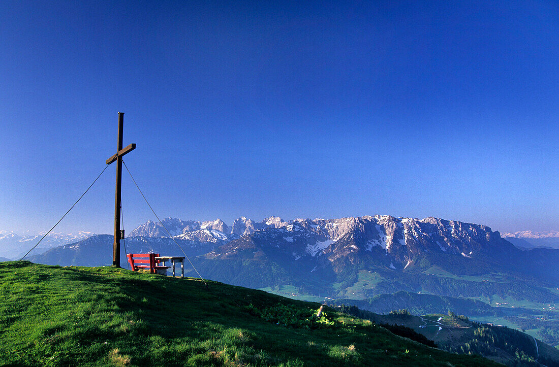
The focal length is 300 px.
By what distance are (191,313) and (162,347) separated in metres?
7.37

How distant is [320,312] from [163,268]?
17882 mm

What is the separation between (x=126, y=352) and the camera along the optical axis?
1142 centimetres

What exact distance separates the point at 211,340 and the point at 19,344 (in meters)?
7.30

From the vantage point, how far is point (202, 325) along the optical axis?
16.1 metres

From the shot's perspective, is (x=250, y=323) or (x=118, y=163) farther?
(x=118, y=163)

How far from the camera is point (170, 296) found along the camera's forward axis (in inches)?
872

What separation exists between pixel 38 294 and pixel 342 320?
69.2 ft

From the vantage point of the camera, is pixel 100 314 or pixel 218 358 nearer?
pixel 218 358

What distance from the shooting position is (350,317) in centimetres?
2827

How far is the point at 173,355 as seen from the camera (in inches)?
457

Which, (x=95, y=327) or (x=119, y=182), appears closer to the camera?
(x=95, y=327)

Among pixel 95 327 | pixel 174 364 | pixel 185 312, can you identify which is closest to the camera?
pixel 174 364

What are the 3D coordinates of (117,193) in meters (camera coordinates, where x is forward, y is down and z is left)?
(33.28, 1.14, 18.15)

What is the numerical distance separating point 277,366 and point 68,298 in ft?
42.9

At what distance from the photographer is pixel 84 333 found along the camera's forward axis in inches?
494

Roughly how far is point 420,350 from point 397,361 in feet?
17.0

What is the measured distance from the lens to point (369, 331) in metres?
22.5

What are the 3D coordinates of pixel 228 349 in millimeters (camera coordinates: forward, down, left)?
(11953, 6672, 2030)

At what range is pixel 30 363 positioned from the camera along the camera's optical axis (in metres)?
10.4

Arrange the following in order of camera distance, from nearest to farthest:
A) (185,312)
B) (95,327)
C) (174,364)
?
(174,364), (95,327), (185,312)

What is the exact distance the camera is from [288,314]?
82.5 feet

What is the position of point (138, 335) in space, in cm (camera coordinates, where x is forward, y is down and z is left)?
(1311, 671, 619)
